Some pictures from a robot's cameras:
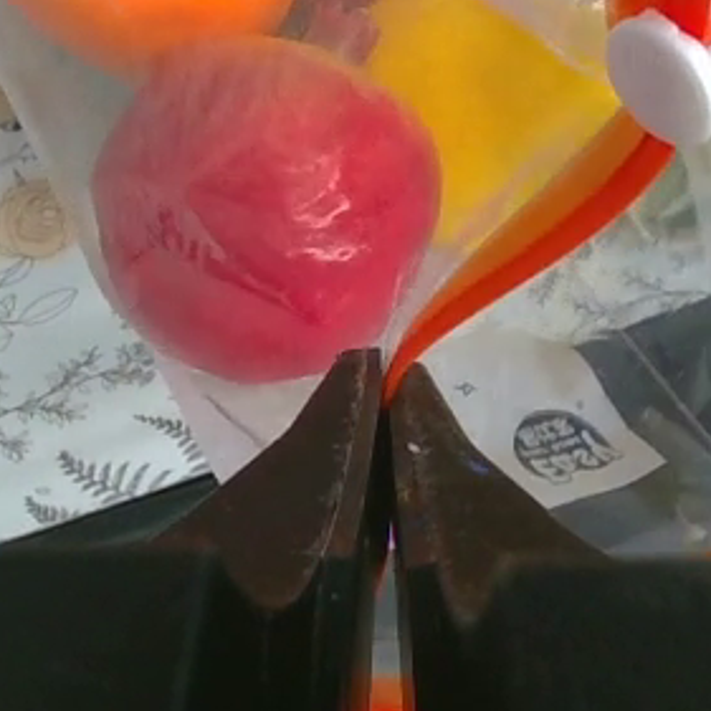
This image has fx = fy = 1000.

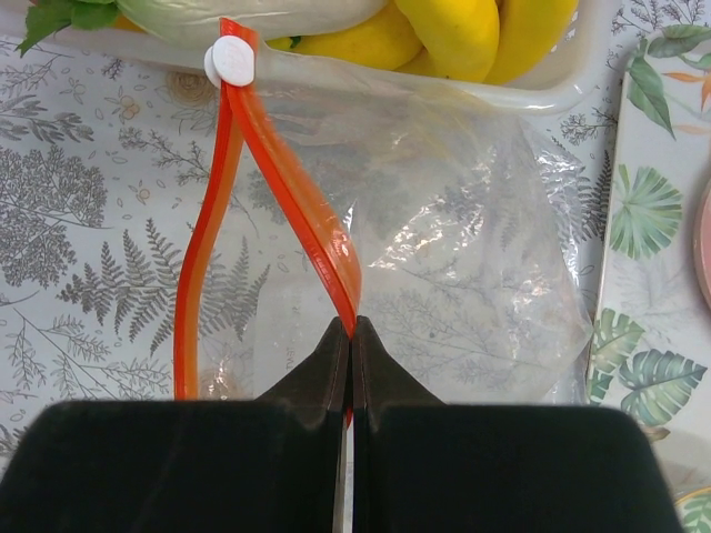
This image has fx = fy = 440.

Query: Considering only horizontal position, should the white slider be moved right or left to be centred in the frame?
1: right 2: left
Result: 1
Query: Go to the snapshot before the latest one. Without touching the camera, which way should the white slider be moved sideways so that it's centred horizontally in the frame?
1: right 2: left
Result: 2
